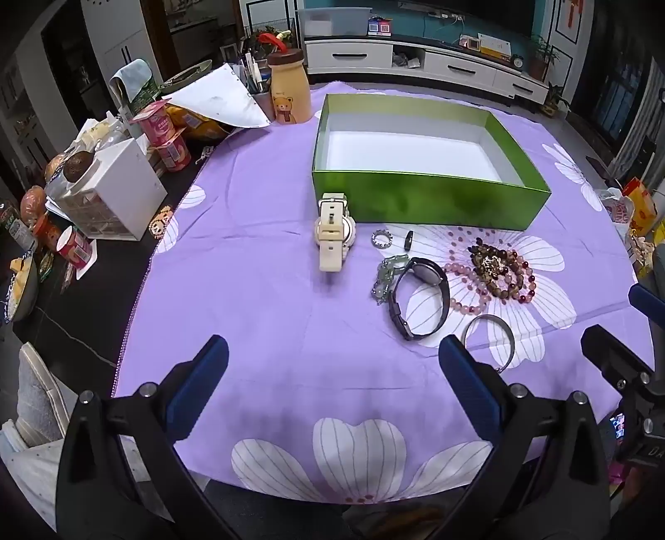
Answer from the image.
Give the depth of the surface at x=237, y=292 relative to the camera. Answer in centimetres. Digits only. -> 24.4
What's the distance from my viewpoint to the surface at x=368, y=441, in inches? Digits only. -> 6.7
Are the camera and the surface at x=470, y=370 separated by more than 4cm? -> yes
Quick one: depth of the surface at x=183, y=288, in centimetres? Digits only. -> 24.9
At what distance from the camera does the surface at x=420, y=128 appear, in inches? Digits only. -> 14.3
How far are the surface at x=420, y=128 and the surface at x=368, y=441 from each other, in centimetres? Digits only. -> 43.3
